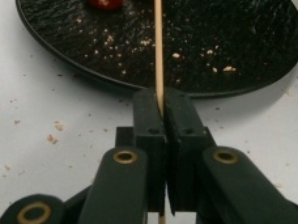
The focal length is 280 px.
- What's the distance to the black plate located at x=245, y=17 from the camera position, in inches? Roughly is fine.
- Depth: 9 inches.
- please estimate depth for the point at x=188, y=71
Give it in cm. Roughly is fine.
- 17 centimeters or so.
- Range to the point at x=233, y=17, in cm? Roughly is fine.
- Around 22 centimeters.
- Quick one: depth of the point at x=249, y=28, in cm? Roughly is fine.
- The camera is 21 centimeters from the point at x=249, y=28.
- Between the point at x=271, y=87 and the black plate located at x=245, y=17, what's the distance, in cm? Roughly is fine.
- That's roughly 6 centimeters.
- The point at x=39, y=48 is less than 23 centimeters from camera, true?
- yes
